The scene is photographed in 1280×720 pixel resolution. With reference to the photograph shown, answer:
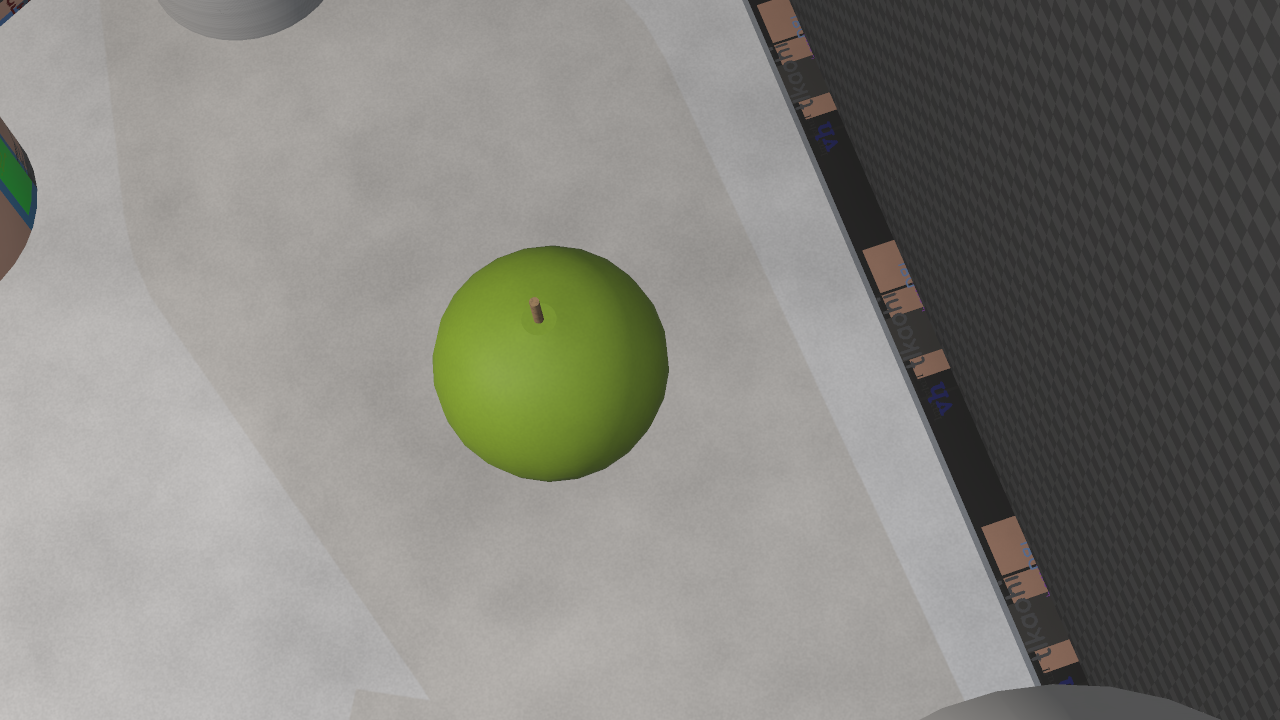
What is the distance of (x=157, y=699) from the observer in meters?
0.515

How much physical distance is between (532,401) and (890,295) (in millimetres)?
912

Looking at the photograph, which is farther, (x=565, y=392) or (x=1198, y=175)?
(x=1198, y=175)

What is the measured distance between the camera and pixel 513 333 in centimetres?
48.8

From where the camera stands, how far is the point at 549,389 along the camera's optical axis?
1.594 feet

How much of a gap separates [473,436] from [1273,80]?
35.1cm

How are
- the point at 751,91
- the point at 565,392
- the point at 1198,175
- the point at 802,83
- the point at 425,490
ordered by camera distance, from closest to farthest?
1. the point at 565,392
2. the point at 425,490
3. the point at 751,91
4. the point at 1198,175
5. the point at 802,83

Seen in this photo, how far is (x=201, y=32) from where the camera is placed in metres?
0.593

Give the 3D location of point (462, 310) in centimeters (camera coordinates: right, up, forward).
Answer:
(-4.4, 1.2, 49.8)

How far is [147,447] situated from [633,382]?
5.62 inches

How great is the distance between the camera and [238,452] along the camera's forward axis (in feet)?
1.775

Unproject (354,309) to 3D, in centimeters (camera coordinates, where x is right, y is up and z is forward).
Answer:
(-8.0, 1.4, 55.5)

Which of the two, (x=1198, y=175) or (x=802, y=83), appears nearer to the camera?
(x=1198, y=175)

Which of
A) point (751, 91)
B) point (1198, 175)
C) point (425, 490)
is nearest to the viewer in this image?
point (425, 490)

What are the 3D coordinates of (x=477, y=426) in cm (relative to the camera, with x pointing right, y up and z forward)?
(-4.0, -1.7, 49.5)

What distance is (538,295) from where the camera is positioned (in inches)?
19.36

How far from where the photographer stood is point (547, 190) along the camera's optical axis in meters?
0.566

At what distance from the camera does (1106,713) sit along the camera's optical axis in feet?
0.832

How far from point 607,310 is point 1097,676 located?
0.821 m

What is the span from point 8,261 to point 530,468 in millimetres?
169

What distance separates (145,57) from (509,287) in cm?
16.7

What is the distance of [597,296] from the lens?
0.494 meters
